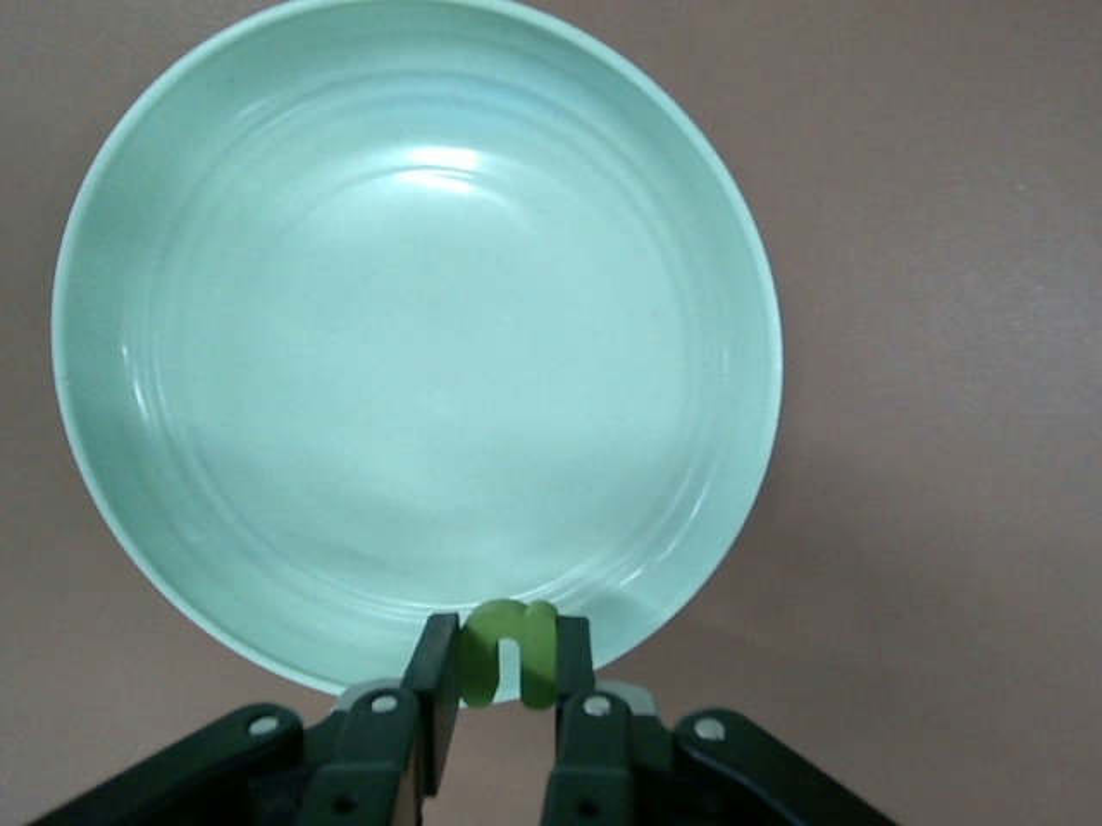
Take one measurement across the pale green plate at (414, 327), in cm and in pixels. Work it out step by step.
Actual size ≈ 19.7 cm
Opposite edges: (53, 373), (774, 299)
Size in pixels = sqrt((774 - 53)^2 + (373 - 299)^2) = 725 px
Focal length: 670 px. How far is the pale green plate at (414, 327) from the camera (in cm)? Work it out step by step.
Distance from the camera = focal length * actual size / size in pixels = 670 * 19.7 / 725 = 18.2 cm
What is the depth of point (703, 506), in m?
0.196
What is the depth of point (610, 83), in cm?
16.8
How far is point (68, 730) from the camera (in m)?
0.236
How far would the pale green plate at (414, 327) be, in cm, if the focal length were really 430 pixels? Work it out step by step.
Distance from the camera = focal length * actual size / size in pixels = 430 * 19.7 / 725 = 11.7 cm
